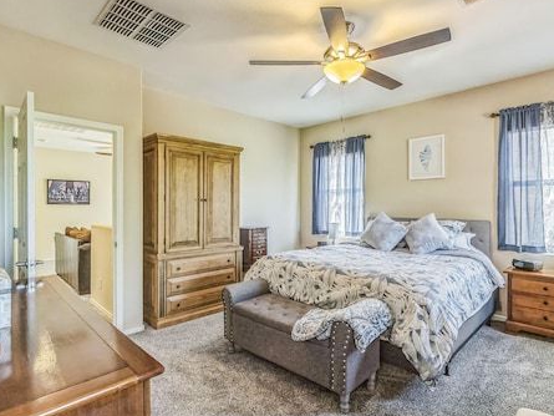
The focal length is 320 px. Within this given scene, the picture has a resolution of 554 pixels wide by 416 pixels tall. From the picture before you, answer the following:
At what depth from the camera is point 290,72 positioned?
3.67 m

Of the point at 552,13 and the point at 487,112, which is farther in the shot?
the point at 487,112

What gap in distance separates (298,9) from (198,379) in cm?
297

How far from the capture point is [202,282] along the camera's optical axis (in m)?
4.05

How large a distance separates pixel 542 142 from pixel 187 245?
13.8ft

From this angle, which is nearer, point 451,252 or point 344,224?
point 451,252

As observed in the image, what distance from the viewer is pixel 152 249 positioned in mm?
3744

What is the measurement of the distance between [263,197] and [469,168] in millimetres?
3171

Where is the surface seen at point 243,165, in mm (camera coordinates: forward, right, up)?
(5423, -554, 713)

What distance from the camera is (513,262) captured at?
3.44 meters

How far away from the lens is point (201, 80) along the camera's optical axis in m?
3.94

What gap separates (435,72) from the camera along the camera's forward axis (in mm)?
3597

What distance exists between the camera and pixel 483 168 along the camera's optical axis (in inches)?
158

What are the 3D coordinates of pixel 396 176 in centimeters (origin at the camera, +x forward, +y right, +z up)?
(487, 182, 48)

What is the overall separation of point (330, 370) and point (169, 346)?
1.74m

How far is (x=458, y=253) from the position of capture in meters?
3.48

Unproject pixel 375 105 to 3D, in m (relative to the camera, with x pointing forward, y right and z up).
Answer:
(4.84, 1.48, 1.54)

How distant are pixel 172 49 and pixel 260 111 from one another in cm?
221

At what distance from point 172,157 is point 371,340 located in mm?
2878

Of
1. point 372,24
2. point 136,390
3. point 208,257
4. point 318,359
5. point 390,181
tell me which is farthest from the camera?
point 390,181

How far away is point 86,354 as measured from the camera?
118cm

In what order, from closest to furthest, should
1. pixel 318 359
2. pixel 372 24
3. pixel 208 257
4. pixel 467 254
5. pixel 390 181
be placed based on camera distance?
pixel 318 359 < pixel 372 24 < pixel 467 254 < pixel 208 257 < pixel 390 181

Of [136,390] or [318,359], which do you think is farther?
[318,359]
